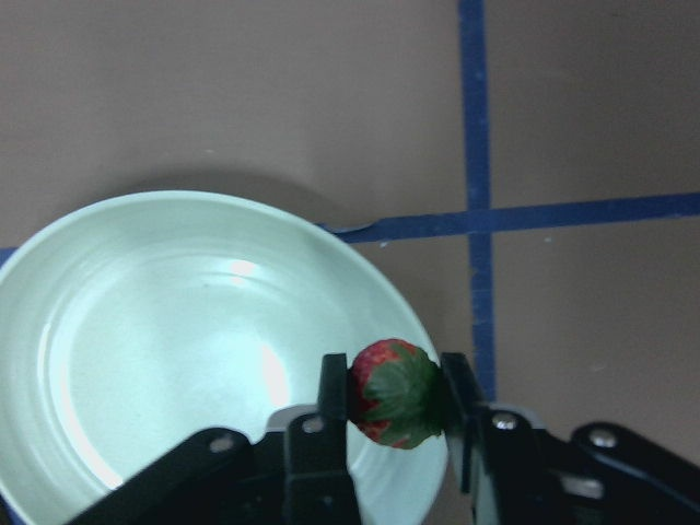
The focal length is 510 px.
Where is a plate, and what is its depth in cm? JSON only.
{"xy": [166, 316], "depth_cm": 21.8}
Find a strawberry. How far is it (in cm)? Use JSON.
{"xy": [395, 380], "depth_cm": 14.5}
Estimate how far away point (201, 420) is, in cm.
23.2
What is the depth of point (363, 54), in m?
0.192
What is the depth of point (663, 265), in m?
0.216
